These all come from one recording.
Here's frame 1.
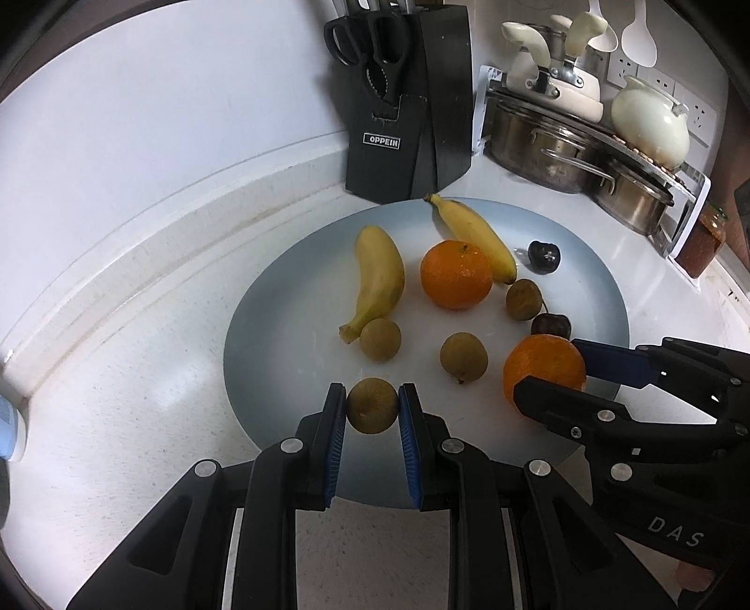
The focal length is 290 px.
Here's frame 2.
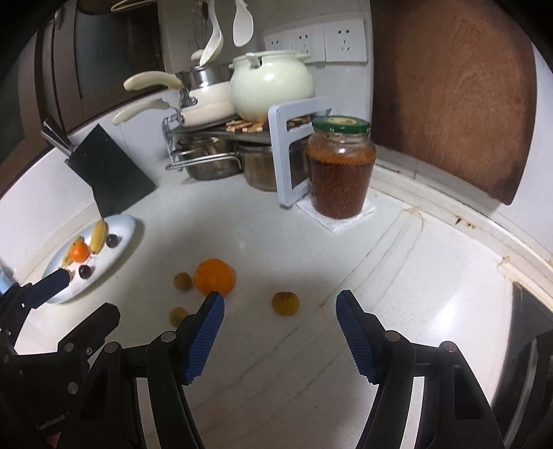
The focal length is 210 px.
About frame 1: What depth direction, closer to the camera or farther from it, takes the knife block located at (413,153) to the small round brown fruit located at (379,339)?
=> closer
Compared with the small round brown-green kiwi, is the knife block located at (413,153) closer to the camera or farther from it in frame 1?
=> farther
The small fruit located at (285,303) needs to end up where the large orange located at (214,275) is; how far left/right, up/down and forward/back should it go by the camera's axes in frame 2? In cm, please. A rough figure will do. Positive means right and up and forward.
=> [-8, 2, 2]
